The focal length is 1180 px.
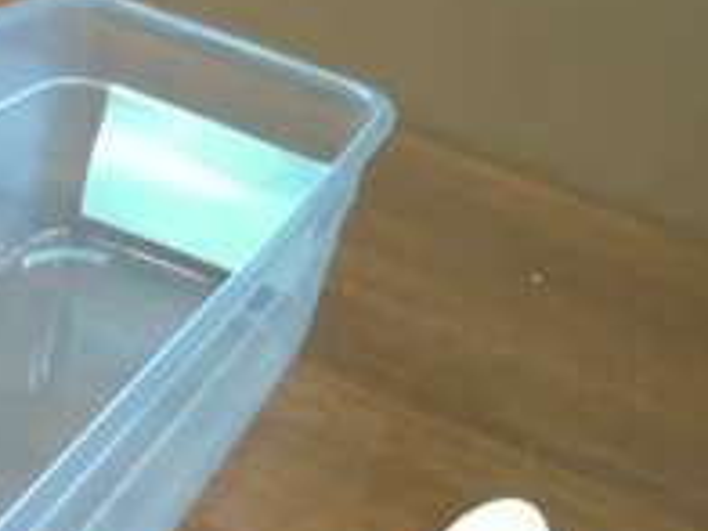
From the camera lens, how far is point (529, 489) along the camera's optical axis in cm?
40.7

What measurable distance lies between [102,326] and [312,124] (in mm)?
102

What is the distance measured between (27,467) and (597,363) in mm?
230

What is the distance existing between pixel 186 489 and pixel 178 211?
0.424 ft

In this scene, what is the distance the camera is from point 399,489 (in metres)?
0.393

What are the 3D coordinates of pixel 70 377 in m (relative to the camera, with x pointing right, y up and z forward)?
(-0.090, -0.036, 0.407)

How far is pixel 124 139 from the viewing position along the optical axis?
450 millimetres

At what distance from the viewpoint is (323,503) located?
1.250ft

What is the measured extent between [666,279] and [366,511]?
0.246 m

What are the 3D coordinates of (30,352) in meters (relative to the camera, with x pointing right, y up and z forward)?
(-0.105, -0.028, 0.413)

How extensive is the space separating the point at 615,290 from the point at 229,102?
215mm

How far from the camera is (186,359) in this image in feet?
0.905

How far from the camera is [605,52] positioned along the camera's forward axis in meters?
0.595

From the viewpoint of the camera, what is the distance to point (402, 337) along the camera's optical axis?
0.469 metres

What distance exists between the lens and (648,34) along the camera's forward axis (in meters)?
0.582

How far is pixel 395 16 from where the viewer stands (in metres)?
0.627

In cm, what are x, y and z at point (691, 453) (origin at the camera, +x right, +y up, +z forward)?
(13.2, -7.3, 44.7)
